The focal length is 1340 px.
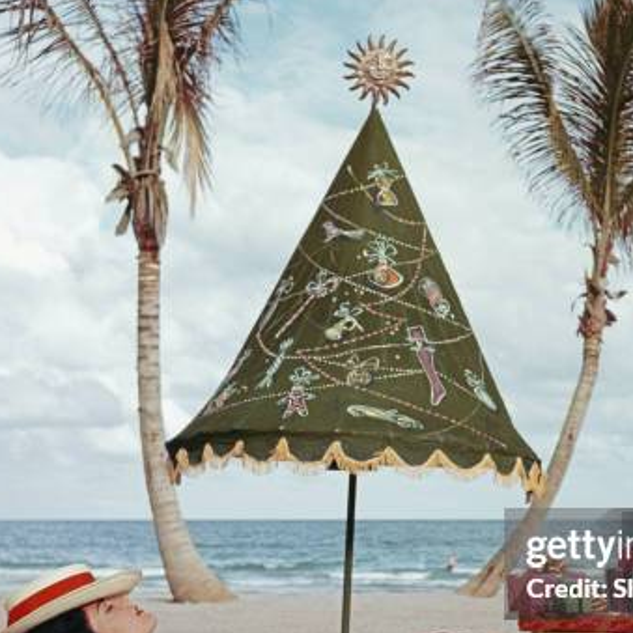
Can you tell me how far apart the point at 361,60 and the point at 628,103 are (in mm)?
7686

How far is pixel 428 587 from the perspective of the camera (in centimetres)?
2829

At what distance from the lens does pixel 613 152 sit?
13297 mm

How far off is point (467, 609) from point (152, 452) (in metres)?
3.60

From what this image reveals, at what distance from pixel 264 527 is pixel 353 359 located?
4802cm

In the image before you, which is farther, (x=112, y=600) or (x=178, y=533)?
(x=178, y=533)

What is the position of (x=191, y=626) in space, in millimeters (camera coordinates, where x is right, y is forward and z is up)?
(-1002, 10707, -2484)

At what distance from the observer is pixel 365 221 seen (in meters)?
5.98

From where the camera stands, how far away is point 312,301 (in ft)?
19.0

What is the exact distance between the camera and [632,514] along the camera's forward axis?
2977 centimetres

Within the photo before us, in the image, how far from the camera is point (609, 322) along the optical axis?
13.5m

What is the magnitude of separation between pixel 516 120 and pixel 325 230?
26.5ft

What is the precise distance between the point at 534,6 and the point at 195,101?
3.83m

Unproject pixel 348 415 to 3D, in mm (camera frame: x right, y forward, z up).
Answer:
(126, 5311, -394)

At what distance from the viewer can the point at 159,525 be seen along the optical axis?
39.2ft

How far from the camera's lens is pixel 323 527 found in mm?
51500

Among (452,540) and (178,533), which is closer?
(178,533)

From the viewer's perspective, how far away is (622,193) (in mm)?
13529

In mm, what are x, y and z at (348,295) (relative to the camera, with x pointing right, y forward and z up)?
(137, 5735, 87)

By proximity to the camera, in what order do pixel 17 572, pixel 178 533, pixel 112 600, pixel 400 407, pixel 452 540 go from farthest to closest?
pixel 452 540
pixel 17 572
pixel 178 533
pixel 400 407
pixel 112 600

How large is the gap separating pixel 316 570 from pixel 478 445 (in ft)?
96.2

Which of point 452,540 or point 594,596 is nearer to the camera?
point 594,596

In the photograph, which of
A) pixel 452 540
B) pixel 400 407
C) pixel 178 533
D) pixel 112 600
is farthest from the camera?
pixel 452 540
